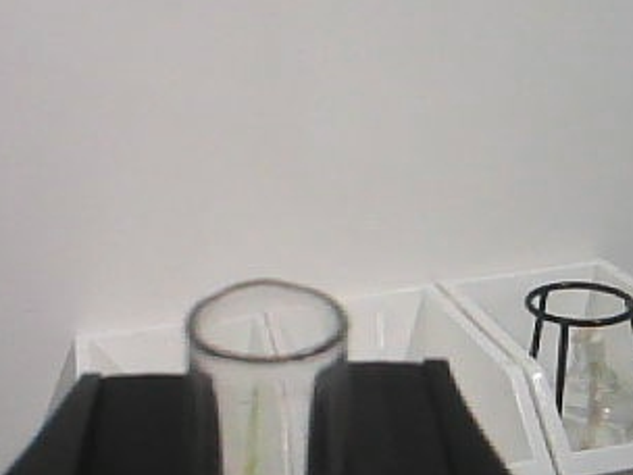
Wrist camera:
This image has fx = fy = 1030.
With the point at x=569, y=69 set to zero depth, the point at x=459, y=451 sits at -0.782 m.
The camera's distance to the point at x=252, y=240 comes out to 0.856 m.
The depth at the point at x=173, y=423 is 0.103 m.
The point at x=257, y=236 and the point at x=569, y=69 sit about 0.300 m from each other.
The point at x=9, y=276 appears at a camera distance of 0.813 m.
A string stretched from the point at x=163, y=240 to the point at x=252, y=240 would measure 0.075 m.
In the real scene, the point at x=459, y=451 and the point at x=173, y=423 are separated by 0.028 m, point to point.
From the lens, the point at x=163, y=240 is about 0.837 m away.
